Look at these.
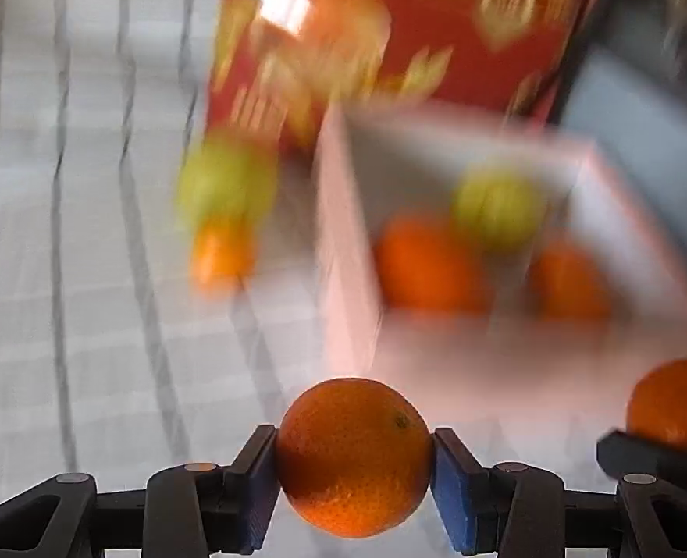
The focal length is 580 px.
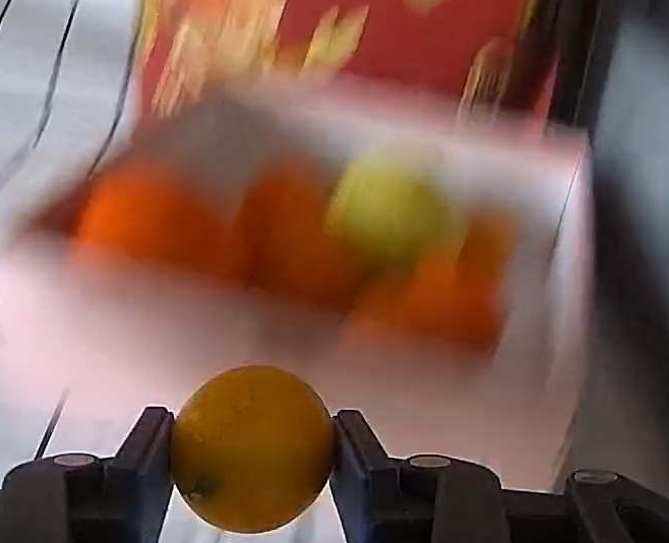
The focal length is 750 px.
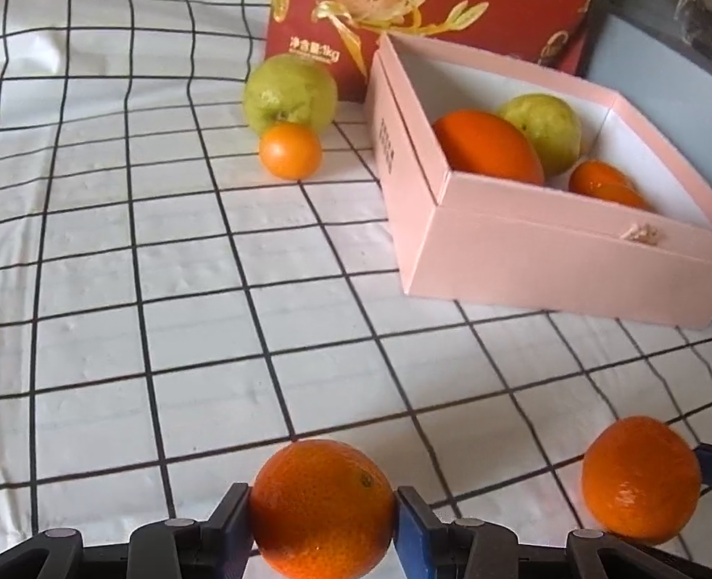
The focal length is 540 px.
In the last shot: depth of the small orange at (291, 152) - 288mm
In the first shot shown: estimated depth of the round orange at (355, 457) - 123mm
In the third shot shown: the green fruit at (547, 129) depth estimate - 327mm
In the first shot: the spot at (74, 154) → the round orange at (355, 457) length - 314mm
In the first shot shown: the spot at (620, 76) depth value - 384mm
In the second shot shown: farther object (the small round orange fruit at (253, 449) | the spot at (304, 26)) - the spot at (304, 26)
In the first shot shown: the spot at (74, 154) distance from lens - 350mm
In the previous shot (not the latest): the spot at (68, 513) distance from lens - 80mm
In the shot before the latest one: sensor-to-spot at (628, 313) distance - 339mm
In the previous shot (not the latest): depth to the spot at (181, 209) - 265mm
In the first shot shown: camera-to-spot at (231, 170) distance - 300mm
